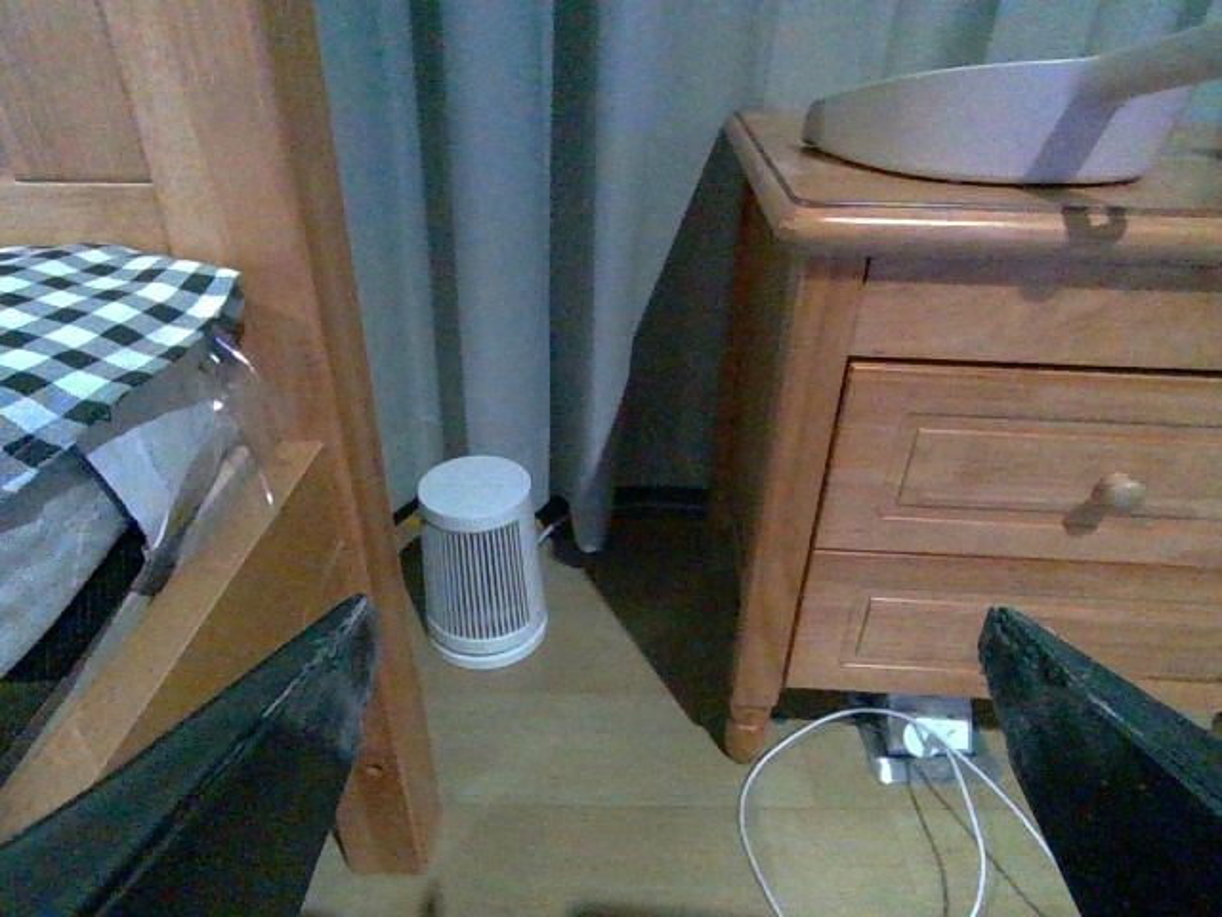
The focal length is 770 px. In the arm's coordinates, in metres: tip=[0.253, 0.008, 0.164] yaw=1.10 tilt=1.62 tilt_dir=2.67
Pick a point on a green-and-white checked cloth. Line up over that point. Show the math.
Green-and-white checked cloth: at (96, 325)
Where the gripper would land: below the image
Gap right in the image ≈ -0.206 m
Gap up in the image ≈ 0.204 m
Image right, in the arm's axes = (cos(yaw), sin(yaw)) = (cos(1.10), sin(1.10)) = (0.454, 0.891)
Image up, in the arm's axes = (-sin(yaw), cos(yaw)) = (-0.891, 0.454)
Move = gap right * image right + gap up * image up = -0.206 * (0.454, 0.891) + 0.204 * (-0.891, 0.454) = (-0.275, -0.091) m
Target = tip + move = (0.253, 0.008) + (-0.275, -0.091) = (-0.022, -0.083) m
Distance to move = sqrt((-0.275)^2 + (-0.091)^2) = 0.290 m
Lined up to begin with (within 0.02 m)? 0.290 >= 0.02, so no
